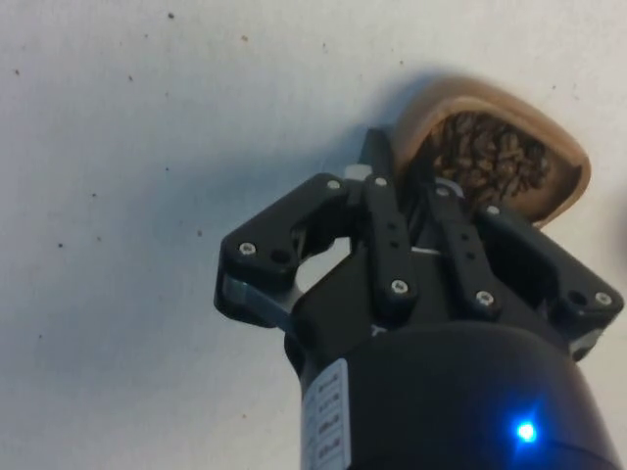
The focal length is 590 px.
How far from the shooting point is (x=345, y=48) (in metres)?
0.24

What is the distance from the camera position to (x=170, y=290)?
1.030 feet

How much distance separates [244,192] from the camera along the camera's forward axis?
0.914 feet

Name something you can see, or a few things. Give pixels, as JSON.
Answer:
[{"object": "coffee beans", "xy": [487, 162]}]

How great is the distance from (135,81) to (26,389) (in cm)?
21.3

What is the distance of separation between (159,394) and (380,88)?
0.23m

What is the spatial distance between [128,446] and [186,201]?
0.670 ft

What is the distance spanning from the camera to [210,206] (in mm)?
282

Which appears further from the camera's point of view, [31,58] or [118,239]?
[118,239]

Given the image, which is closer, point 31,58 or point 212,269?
point 31,58

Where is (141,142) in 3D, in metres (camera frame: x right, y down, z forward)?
(-0.075, -0.045, 0.260)

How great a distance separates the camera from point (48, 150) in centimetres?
25.9

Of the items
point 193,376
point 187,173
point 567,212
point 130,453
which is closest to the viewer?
point 187,173

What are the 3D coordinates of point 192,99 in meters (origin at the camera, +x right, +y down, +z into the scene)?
(-0.051, -0.061, 0.249)

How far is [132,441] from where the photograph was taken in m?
0.40

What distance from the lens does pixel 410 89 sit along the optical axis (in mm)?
252

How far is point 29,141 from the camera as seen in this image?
0.26 metres

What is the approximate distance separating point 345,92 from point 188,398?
0.719 ft
